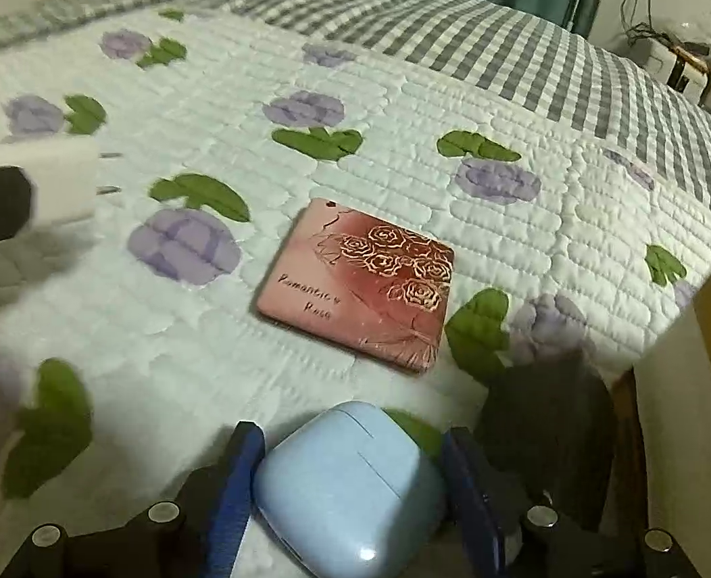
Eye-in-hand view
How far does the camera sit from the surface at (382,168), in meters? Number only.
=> 0.22
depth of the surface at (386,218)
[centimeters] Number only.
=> 20
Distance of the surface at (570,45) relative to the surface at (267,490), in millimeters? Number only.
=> 451
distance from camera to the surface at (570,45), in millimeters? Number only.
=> 330
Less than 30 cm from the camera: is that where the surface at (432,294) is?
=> Yes.
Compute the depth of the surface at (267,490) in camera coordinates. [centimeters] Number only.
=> 9
